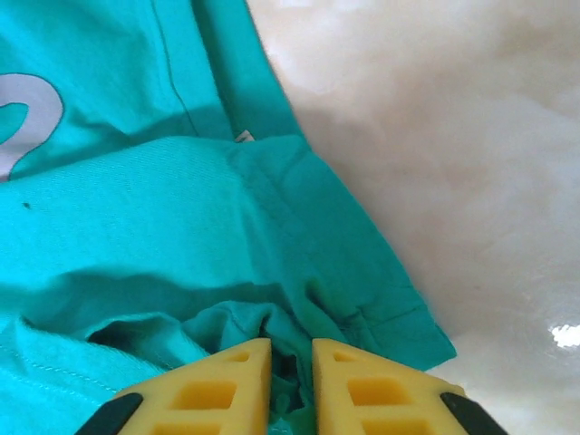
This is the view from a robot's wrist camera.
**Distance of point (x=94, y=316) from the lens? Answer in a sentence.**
The camera is 12.0 centimeters from point (x=94, y=316).

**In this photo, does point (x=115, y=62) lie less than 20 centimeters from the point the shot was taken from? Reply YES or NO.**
YES

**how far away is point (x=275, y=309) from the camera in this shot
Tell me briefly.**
Estimated at 9.8 centimeters.

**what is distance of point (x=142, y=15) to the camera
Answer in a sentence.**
It's roughly 11.6 centimeters from the lens.

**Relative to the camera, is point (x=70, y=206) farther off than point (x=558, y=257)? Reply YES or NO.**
YES

